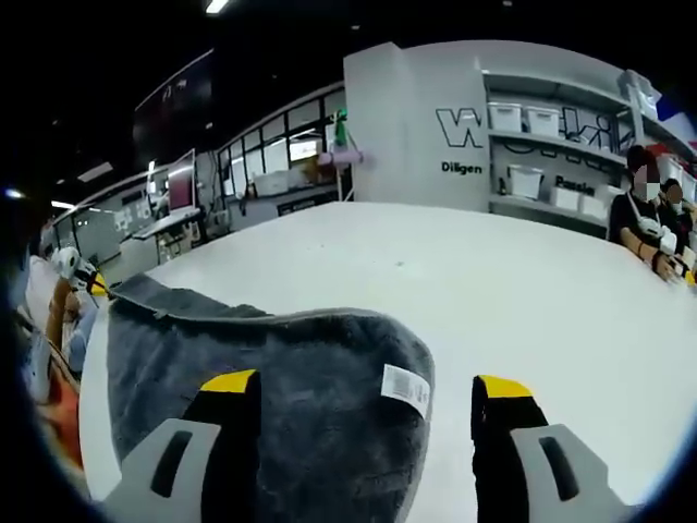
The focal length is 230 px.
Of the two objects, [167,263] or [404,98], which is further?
[404,98]

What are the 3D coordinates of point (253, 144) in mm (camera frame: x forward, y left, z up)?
(4635, 2691, 3185)

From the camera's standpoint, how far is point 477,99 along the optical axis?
168.7cm

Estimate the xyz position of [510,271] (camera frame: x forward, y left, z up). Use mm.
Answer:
(348, -262, 1)

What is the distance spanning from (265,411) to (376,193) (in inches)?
112.11

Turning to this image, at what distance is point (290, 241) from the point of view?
605mm

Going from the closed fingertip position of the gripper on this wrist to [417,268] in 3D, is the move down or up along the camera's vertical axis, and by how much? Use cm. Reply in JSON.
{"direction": "up", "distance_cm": 6.2}

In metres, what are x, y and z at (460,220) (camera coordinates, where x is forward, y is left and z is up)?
(0.692, -0.320, 0.169)

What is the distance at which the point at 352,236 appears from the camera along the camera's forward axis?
1.924 feet

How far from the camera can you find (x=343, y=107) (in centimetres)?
308.7

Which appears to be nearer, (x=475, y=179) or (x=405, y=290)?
(x=405, y=290)

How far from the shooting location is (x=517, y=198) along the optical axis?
147.8cm

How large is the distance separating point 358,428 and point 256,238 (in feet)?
2.240

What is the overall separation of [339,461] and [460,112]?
2.760 meters

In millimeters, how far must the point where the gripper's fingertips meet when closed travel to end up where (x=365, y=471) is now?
69

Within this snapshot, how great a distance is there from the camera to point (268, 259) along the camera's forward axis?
0.486m

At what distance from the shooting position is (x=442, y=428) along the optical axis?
0.136m

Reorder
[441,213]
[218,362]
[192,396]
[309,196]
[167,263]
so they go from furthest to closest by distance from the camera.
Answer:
1. [309,196]
2. [441,213]
3. [167,263]
4. [218,362]
5. [192,396]

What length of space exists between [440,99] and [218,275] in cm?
268.8

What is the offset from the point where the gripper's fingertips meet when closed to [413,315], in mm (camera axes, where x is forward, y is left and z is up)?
(145, -51, 3)

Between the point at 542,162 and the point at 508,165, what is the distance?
15.96 inches

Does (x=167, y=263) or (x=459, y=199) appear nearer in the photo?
(x=167, y=263)

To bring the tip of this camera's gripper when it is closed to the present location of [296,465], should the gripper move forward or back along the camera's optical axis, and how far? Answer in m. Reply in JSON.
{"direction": "back", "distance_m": 0.023}

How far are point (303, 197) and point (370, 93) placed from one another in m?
1.570

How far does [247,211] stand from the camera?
2.500 meters

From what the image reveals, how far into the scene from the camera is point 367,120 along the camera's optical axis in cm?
237.8

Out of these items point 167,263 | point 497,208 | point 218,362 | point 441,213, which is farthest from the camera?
point 497,208
